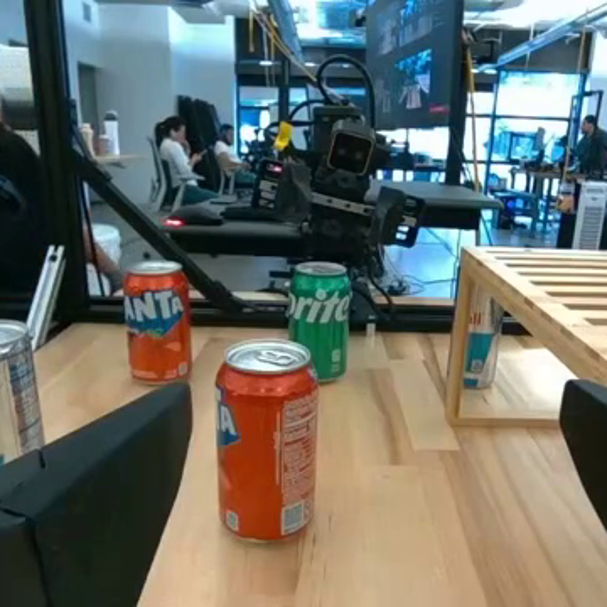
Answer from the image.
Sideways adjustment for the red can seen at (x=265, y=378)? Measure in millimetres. Left 50mm.
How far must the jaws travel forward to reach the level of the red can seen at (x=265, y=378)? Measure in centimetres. 19.1cm.
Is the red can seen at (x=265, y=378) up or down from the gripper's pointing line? Down.
